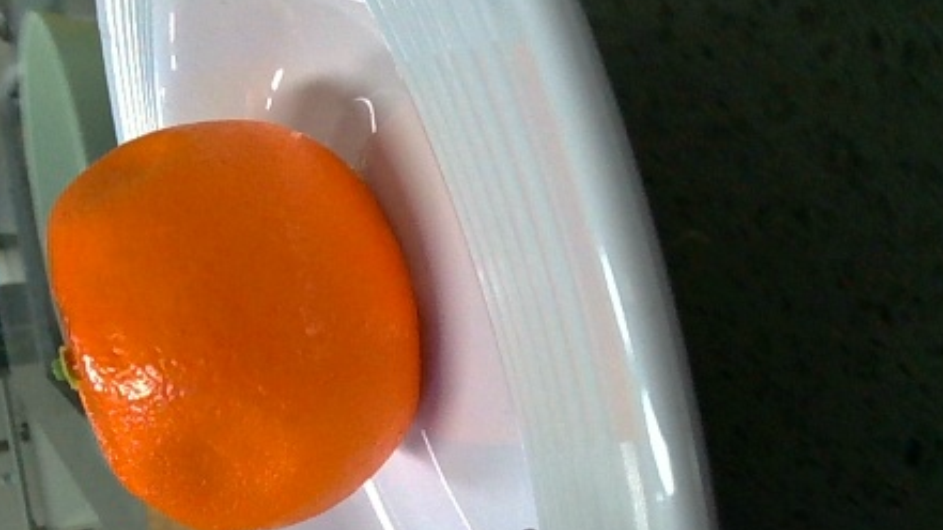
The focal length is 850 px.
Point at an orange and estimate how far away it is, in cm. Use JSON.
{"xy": [234, 285], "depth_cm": 12.8}
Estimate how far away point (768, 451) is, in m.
0.124
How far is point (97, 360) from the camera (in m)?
0.130
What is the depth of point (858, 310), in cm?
10.7
